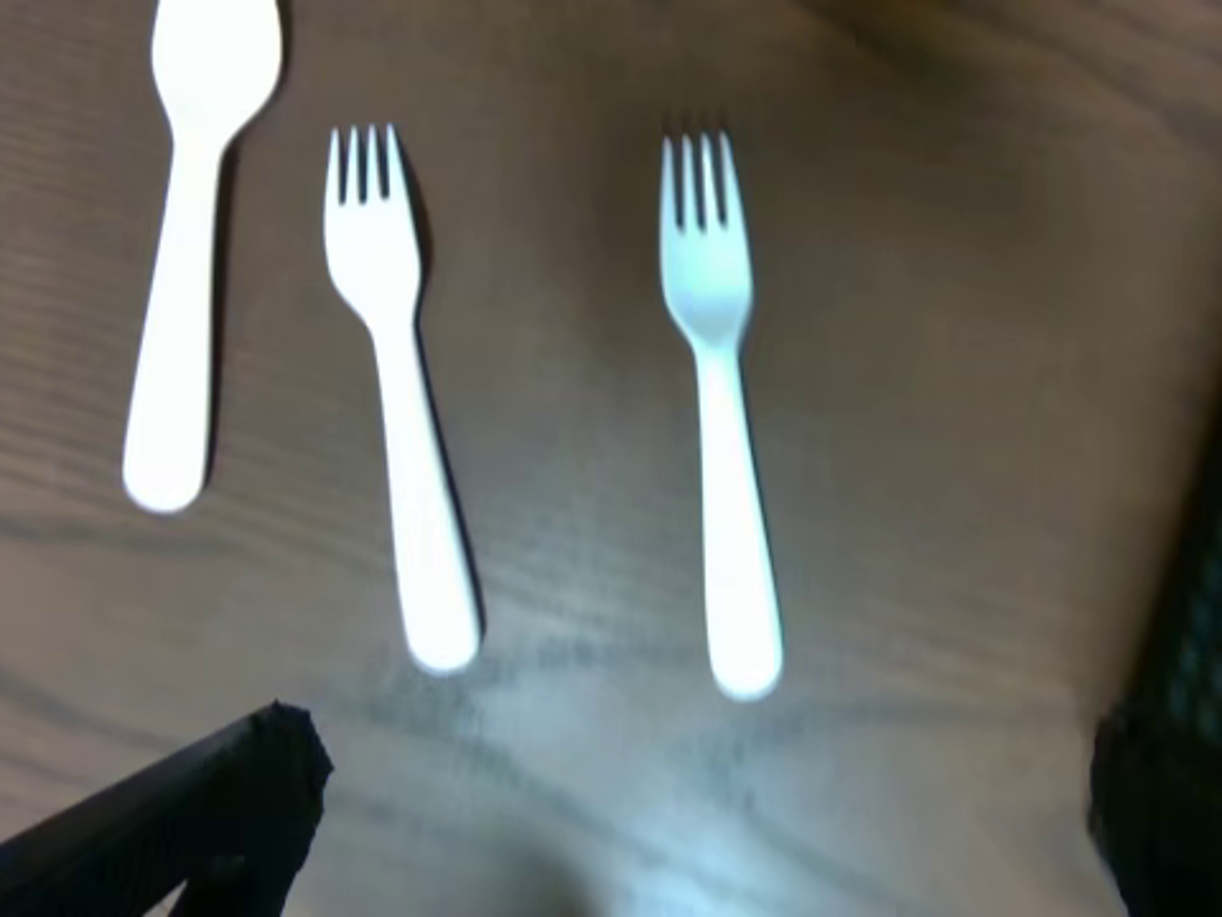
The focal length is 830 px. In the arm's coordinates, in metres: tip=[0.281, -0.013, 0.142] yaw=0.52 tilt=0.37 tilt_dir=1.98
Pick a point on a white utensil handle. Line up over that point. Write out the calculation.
White utensil handle: pixel (739, 589)
Going straight down, the gripper lands at: (673, 525)
Offset right in the picture ≈ 0.020 m
Offset up in the picture ≈ -0.019 m
Picture right, in the arm's axes = (cos(yaw), sin(yaw)) = (cos(0.52), sin(0.52)) = (0.868, 0.497)
Picture up, in the arm's axes = (-sin(yaw), cos(yaw)) = (-0.497, 0.868)
Move = offset right × picture right + offset up × picture up = 0.020 × (0.868, 0.497) + (-0.019) × (-0.497, 0.868) = (0.027, -0.007) m
New position = tip + move = (0.281, -0.013) + (0.027, -0.007) = (0.308, -0.020) m
Length of the move = √(0.027² + (-0.007)²) = 0.028 m
Lined up before the move (within 0.02 m)? 0.028 ≥ 0.02, so no
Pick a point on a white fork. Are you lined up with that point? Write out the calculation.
White fork: pixel (372, 253)
Going straight down, the gripper lands at: (673, 525)
Offset right in the picture ≈ -0.085 m
Offset up in the picture ≈ 0.079 m
Picture right, in the arm's axes = (cos(yaw), sin(yaw)) = (cos(0.52), sin(0.52)) = (0.868, 0.497)
Picture up, in the arm's axes = (-sin(yaw), cos(yaw)) = (-0.497, 0.868)
Move = offset right × picture right + offset up × picture up = -0.085 × (0.868, 0.497) + 0.079 × (-0.497, 0.868) = (-0.113, 0.026) m
New position = tip + move = (0.281, -0.013) + (-0.113, 0.026) = (0.168, 0.013) m
Length of the move = √((-0.113)² + 0.026²) = 0.116 m
Lined up (within 0.02 m)? 0.116 ≥ 0.02, so no
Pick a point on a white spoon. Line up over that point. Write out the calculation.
White spoon: pixel (215, 52)
Going straight down, the gripper lands at: (673, 525)
Offset right in the picture ≈ -0.128 m
Offset up in the picture ≈ 0.132 m
Picture right, in the arm's axes = (cos(yaw), sin(yaw)) = (cos(0.52), sin(0.52)) = (0.868, 0.497)
Picture up, in the arm's axes = (-sin(yaw), cos(yaw)) = (-0.497, 0.868)
Move = offset right × picture right + offset up × picture up = -0.128 × (0.868, 0.497) + 0.132 × (-0.497, 0.868) = (-0.177, 0.051) m
New position = tip + move = (0.281, -0.013) + (-0.177, 0.051) = (0.104, 0.038) m
Length of the move = √((-0.177)² + 0.051²) = 0.184 m
Lined up before the move (within 0.02 m)? 0.184 ≥ 0.02, so no
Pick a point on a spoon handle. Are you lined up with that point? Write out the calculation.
Spoon handle: pixel (169, 416)
Going straight down, the gripper lands at: (673, 525)
Offset right in the picture ≈ -0.146 m
Offset up in the picture ≈ 0.032 m
Picture right, in the arm's axes = (cos(yaw), sin(yaw)) = (cos(0.52), sin(0.52)) = (0.868, 0.497)
Picture up, in the arm's axes = (-sin(yaw), cos(yaw)) = (-0.497, 0.868)
Move = offset right × picture right + offset up × picture up = -0.146 × (0.868, 0.497) + 0.032 × (-0.497, 0.868) = (-0.143, -0.045) m
New position = tip + move = (0.281, -0.013) + (-0.143, -0.045) = (0.138, -0.058) m
Length of the move = √((-0.143)² + (-0.045)²) = 0.150 m
Lined up (within 0.02 m)? 0.150 ≥ 0.02, so no
